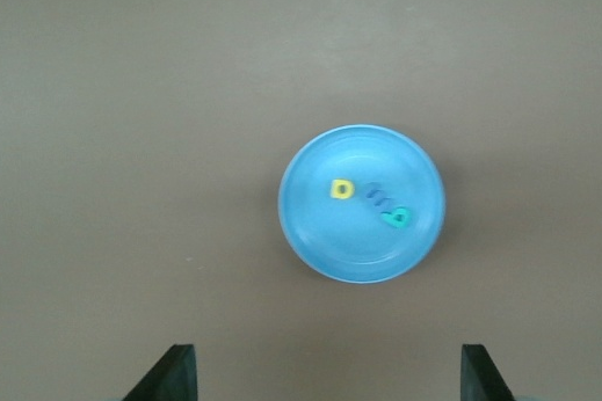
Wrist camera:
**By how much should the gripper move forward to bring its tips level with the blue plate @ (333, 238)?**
about 0.402 metres

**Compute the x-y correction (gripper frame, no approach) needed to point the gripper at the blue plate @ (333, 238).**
left: 0.022 metres, down: 0.041 metres

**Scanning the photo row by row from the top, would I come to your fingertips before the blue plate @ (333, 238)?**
no

